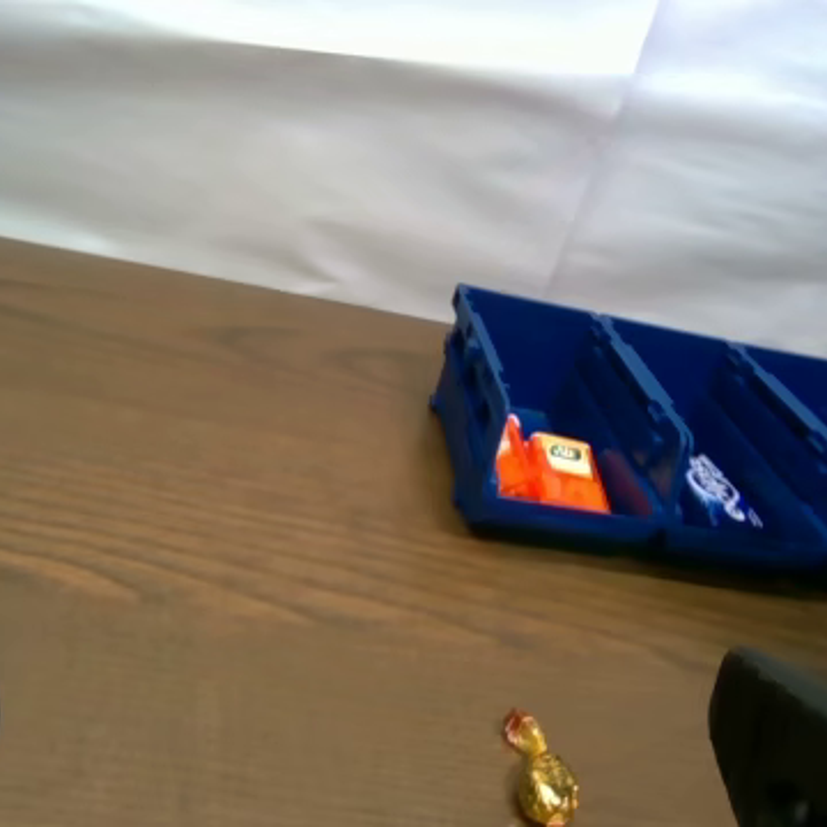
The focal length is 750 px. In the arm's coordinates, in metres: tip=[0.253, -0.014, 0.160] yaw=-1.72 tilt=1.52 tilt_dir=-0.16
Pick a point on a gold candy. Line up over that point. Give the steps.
Gold candy: pixel (545, 782)
Spot straight below the gripper: below the picture
Gap right in the picture ≈ 0.105 m
Gap up in the picture ≈ 0.107 m
Picture right, in the arm's axes = (cos(yaw), sin(yaw)) = (cos(-1.72), sin(-1.72)) = (-0.149, -0.989)
Picture up, in the arm's axes = (-sin(yaw), cos(yaw)) = (0.989, -0.149)
Move = gap right × picture right + gap up × picture up = 0.105 × (-0.149, -0.989) + 0.107 × (0.989, -0.149) = (0.090, -0.120) m
Goal = tip + move = (0.253, -0.014) + (0.090, -0.120) = (0.343, -0.134) m
Length of the move = √(0.090² + (-0.120)²) = 0.150 m
Lined up before the move (within 0.02 m)? 0.150 ≥ 0.02, so no
